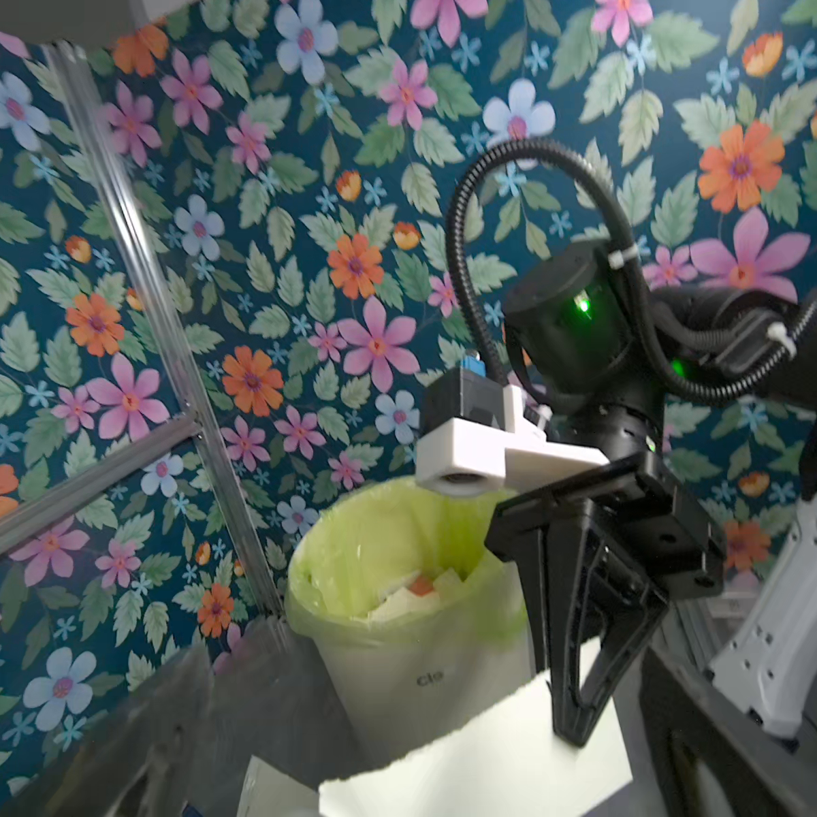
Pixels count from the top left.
Say how the jaws should travel, in their own frame, to arrive at the receipt at (474, 775). (in meters) right by 0.015 meters, down by 0.092 meters, forward by 0.027 meters
What is the depth gap between the gripper fingertips and the bin at (408, 657), along the approach direction only? (in meters) 0.213 meters
Align with the bin at (408, 657): left or right? left
